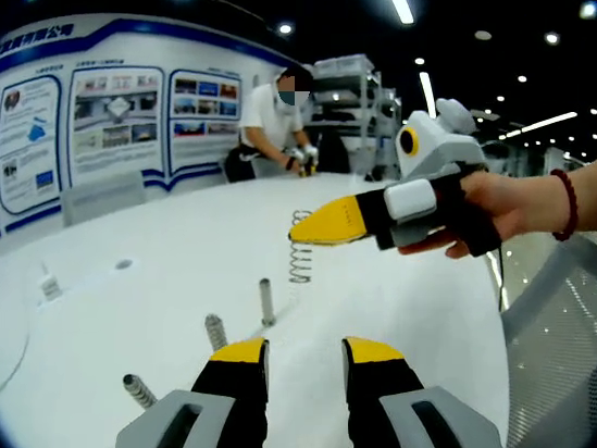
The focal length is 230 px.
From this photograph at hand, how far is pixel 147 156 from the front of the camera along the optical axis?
1.75 meters

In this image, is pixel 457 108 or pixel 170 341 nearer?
pixel 457 108

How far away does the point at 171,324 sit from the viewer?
0.23m

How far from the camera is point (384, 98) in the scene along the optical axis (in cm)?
300.0

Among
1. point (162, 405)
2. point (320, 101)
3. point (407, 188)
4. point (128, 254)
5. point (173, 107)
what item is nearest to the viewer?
point (162, 405)

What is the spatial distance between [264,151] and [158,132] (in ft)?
4.14

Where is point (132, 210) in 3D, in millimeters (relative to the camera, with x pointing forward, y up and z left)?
(761, 61, 678)

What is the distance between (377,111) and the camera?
9.168ft

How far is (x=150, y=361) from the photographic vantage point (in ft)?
0.55

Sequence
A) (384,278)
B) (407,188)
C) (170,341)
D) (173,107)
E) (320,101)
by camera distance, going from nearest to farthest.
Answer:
(407,188) → (170,341) → (384,278) → (173,107) → (320,101)

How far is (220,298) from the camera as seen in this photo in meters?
0.29

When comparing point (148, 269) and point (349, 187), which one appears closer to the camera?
point (148, 269)

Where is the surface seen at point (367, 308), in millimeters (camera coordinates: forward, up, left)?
(269, -106, -87)

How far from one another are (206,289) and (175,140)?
7.208ft

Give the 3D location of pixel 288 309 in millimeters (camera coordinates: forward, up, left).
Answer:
(271, -105, 12)

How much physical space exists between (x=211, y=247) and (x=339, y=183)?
0.98 metres

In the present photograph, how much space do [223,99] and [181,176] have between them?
3.352 ft

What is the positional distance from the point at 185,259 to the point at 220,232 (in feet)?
0.49

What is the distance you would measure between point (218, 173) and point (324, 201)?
2042 mm

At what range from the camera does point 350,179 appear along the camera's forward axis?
1450mm

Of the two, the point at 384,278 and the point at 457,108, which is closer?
the point at 457,108

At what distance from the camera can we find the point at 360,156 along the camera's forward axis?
2113mm

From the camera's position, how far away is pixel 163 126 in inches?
71.10
